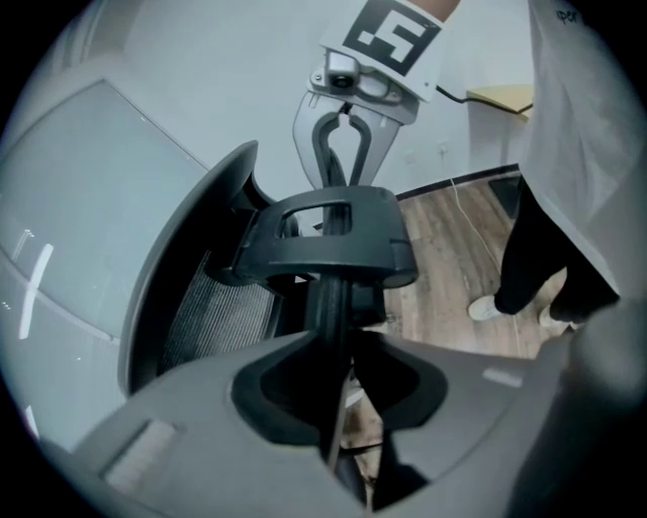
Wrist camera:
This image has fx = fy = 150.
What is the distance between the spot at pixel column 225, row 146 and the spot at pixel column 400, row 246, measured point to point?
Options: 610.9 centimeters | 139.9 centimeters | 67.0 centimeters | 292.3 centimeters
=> 139.9 centimeters
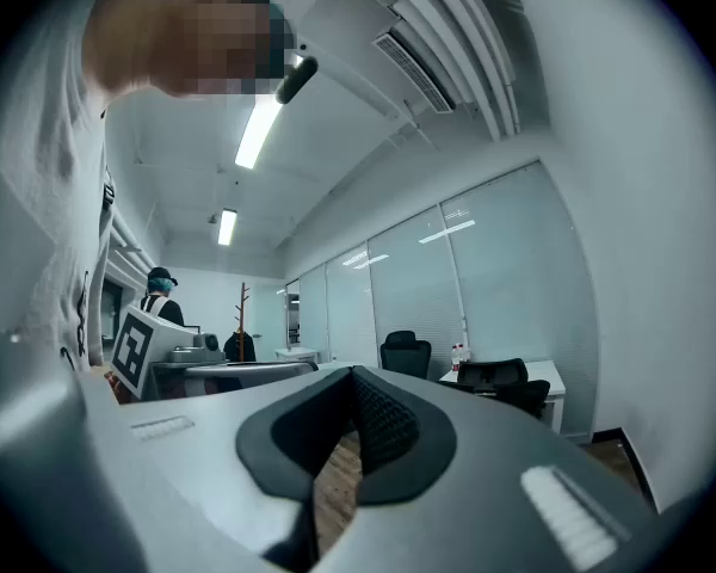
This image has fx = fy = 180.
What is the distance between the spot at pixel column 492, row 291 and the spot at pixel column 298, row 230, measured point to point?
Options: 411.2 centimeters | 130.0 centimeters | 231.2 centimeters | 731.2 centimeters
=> 411.2 centimeters
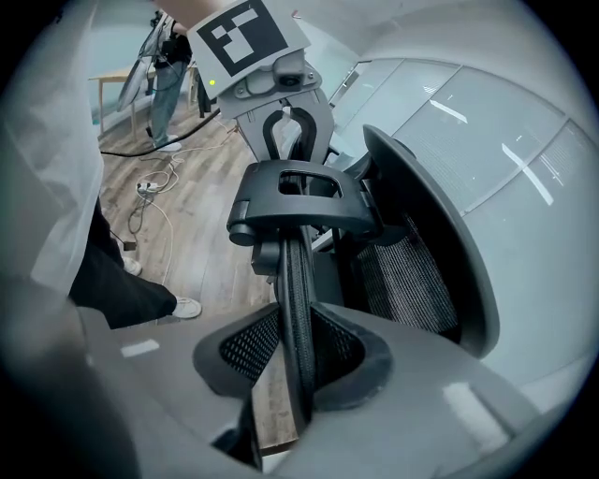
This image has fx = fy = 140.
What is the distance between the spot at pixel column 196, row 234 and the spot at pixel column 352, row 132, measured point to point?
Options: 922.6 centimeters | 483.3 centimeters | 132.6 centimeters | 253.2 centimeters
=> 253.2 centimeters
